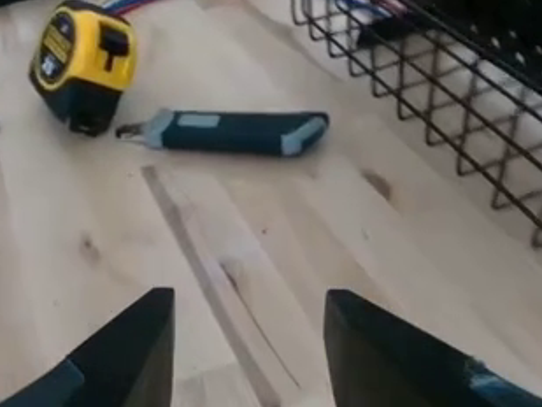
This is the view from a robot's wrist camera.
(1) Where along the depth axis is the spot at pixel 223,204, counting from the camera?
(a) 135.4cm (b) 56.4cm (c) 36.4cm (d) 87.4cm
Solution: c
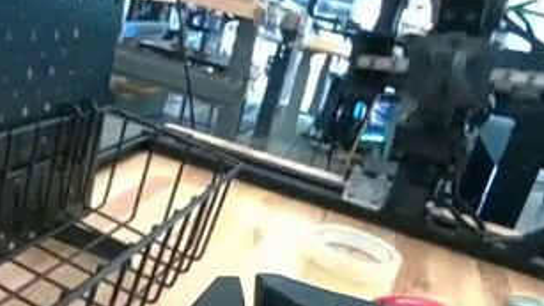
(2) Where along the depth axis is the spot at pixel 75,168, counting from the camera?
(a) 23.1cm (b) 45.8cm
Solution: b
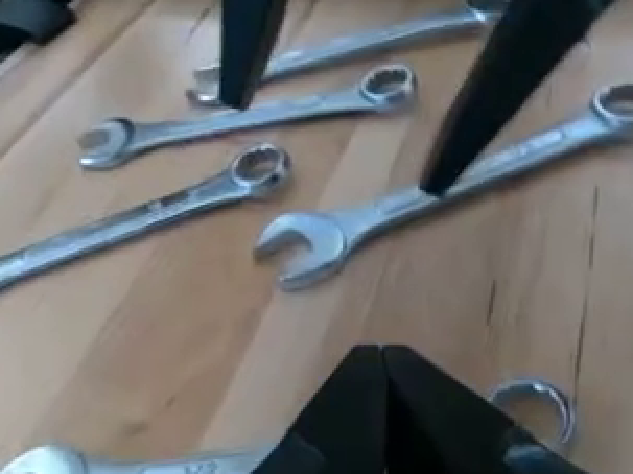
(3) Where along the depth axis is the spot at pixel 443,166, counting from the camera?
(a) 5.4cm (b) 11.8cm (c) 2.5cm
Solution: b
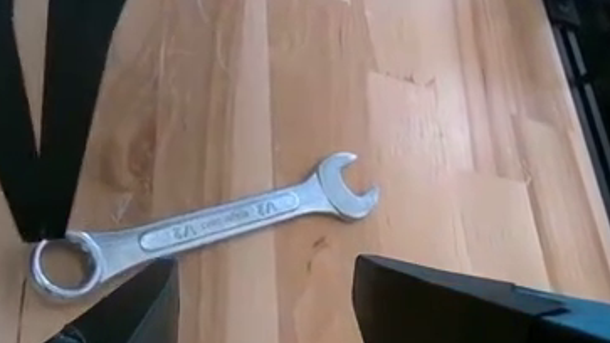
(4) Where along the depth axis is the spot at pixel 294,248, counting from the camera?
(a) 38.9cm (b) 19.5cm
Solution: b
